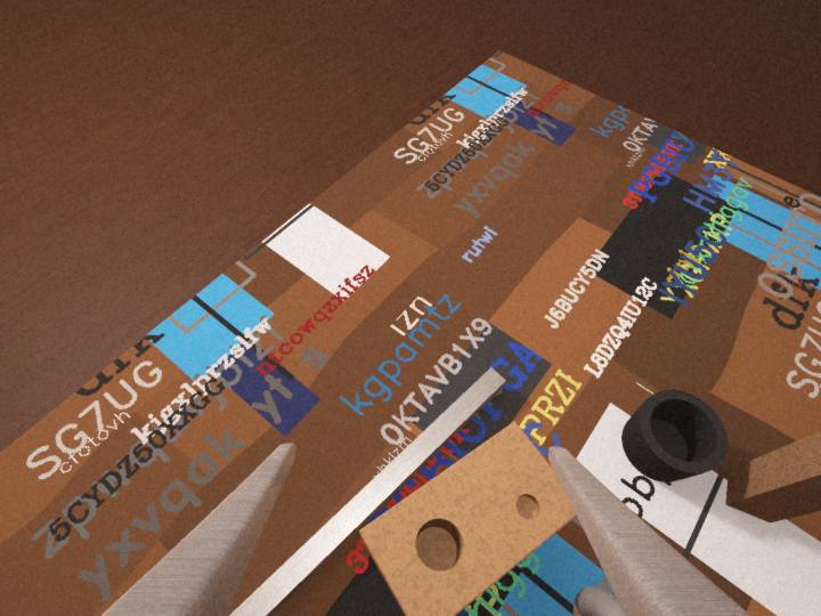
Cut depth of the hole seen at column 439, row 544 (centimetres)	2.0
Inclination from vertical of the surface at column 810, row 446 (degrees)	0
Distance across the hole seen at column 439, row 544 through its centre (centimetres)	1.6
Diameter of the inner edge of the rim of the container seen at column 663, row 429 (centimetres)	2.8
